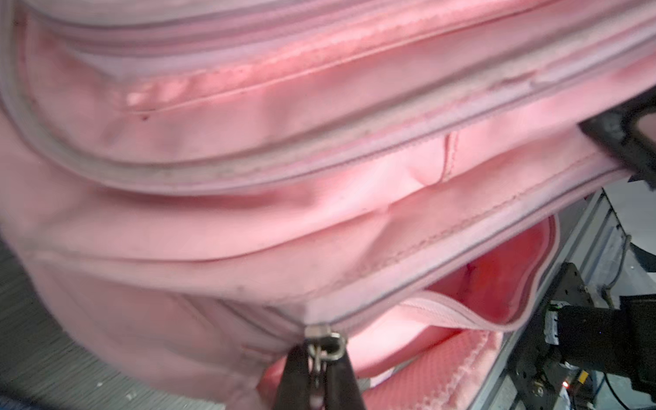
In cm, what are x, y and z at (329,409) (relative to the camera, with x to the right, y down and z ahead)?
(0.0, 4.4, 7.0)

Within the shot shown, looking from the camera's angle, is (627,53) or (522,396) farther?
(522,396)

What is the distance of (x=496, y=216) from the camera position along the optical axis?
0.340ft

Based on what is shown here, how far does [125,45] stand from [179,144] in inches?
1.08

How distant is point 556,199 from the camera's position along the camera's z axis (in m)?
0.11

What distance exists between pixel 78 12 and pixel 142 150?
0.122 feet

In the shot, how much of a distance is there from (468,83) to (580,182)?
0.218 ft

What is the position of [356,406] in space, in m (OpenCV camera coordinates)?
(0.006, 0.043, 0.069)

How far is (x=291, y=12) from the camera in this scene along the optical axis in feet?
0.23

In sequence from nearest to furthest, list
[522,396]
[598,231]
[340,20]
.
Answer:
[340,20]
[522,396]
[598,231]

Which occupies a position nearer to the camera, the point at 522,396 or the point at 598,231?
the point at 522,396

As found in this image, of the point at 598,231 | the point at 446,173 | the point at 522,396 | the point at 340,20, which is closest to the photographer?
the point at 340,20

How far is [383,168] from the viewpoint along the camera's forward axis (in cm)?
8.7

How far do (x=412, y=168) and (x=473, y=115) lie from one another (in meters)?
0.02

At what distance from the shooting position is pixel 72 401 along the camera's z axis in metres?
0.15

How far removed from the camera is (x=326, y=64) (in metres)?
0.08

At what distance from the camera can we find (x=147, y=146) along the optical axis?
0.07 m

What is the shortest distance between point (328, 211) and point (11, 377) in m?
0.18

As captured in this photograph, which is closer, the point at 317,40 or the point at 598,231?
the point at 317,40

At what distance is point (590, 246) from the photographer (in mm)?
472

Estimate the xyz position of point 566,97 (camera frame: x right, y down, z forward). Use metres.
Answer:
(0.074, -0.032, 0.095)

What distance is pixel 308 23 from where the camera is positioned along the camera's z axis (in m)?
0.07

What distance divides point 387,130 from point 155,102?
0.205 feet
